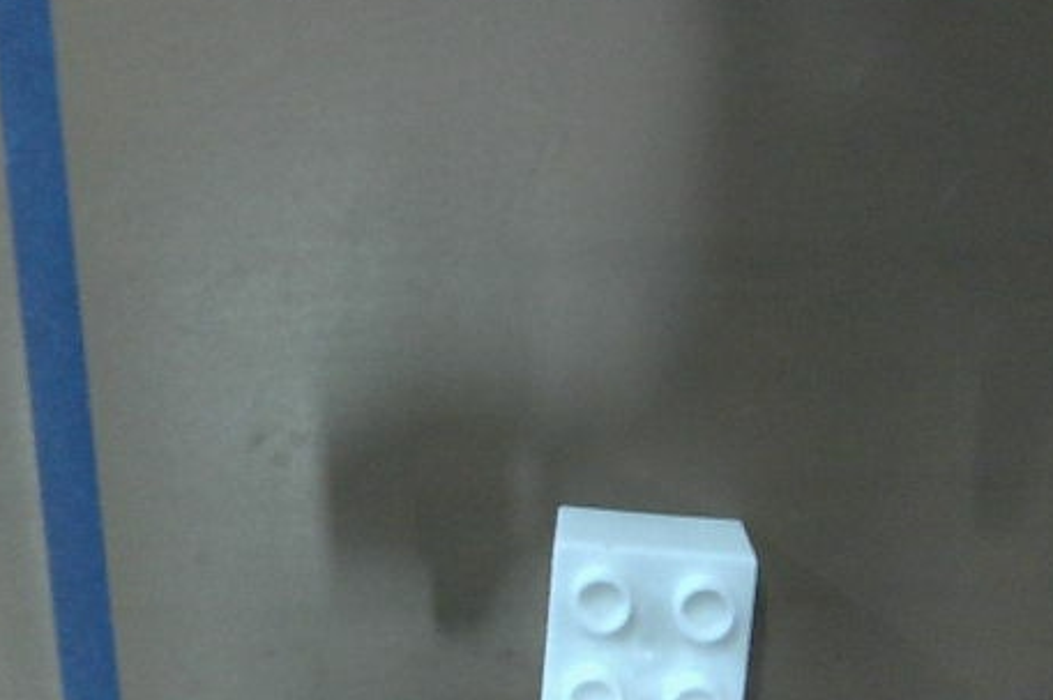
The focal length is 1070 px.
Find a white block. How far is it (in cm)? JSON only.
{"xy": [648, 627], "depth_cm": 16.7}
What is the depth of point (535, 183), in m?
0.177
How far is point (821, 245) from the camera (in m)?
0.179
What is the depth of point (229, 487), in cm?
18.4
